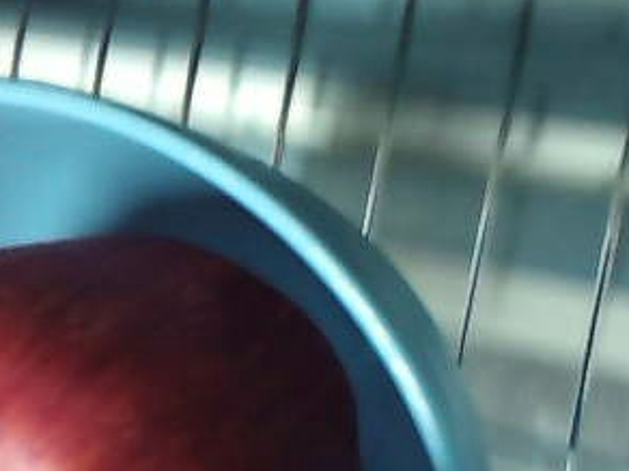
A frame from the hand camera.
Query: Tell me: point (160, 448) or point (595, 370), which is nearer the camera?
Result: point (160, 448)
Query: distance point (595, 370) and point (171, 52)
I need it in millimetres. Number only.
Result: 142
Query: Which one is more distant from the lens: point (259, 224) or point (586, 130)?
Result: point (586, 130)
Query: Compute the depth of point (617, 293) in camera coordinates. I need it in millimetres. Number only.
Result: 232
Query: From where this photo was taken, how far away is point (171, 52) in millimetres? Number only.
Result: 275
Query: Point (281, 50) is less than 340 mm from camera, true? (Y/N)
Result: Y
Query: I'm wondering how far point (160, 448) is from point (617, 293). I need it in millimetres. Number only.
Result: 150
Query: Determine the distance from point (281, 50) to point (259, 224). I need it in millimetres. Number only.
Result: 139
